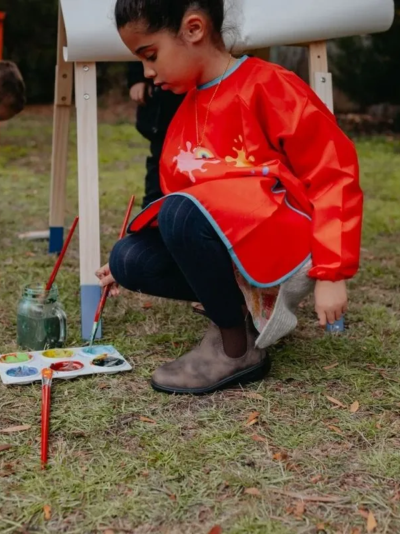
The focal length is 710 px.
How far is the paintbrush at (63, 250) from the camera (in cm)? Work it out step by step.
Opposite edges: (77, 216), (44, 294)
True span across the line of sight ≈ 25.8 cm
Apparent span = √((77 − 44)² + (294 − 216)²) = 85 px
Distance from the camera = focal length × true span ÷ apparent span = 710 × 25.8 ÷ 85 = 215.5 cm
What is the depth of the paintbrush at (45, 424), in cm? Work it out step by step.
Opposite edges: (47, 367), (45, 465)
True span across the line of sight ≈ 21.0 cm
Apparent span = √((47 − 45)² + (465 − 367)²) = 98 px
Distance from the camera = focal length × true span ÷ apparent span = 710 × 21.0 ÷ 98 = 152.1 cm
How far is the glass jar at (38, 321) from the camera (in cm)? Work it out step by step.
Opposite edges: (40, 284), (40, 350)
True span across the line of sight ≈ 18.7 cm
Apparent span = 350 − 284 = 66 px
Distance from the camera = focal length × true span ÷ apparent span = 710 × 18.7 ÷ 66 = 201.2 cm
